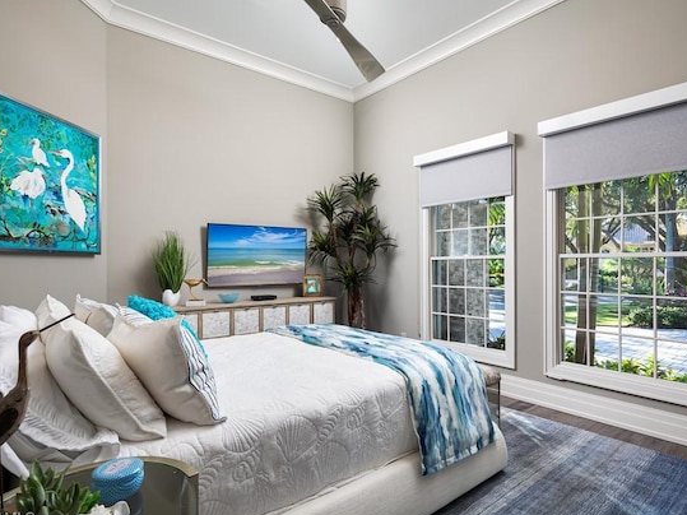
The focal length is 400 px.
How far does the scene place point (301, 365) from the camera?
203 cm

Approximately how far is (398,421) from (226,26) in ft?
12.7

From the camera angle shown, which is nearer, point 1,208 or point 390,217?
point 1,208

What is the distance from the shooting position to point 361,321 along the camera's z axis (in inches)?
186

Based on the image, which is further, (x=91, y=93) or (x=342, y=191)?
(x=342, y=191)

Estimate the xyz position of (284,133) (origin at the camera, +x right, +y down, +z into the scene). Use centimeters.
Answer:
(-69, -148, 483)

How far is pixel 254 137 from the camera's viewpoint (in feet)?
15.1

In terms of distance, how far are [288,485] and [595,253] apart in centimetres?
293

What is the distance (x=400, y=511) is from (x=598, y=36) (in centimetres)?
355

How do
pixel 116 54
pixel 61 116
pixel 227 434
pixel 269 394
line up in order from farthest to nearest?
pixel 116 54 > pixel 61 116 > pixel 269 394 > pixel 227 434

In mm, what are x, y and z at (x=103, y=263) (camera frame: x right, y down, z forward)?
(-2022, 49, 3463)

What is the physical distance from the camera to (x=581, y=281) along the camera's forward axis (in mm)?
3241

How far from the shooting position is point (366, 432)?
1.65 meters

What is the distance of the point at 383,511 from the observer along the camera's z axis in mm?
1624

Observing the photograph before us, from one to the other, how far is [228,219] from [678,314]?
4012 millimetres

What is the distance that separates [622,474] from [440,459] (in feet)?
3.98

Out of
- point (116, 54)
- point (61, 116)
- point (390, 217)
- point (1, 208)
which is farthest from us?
point (390, 217)

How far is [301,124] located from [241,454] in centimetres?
431

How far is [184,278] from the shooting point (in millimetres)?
3996

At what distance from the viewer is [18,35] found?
2.64 meters

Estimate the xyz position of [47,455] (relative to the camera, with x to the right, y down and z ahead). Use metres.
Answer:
(-0.80, 0.54, 1.11)

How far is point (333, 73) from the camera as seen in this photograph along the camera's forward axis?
15.9 ft

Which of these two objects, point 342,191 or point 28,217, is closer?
point 28,217
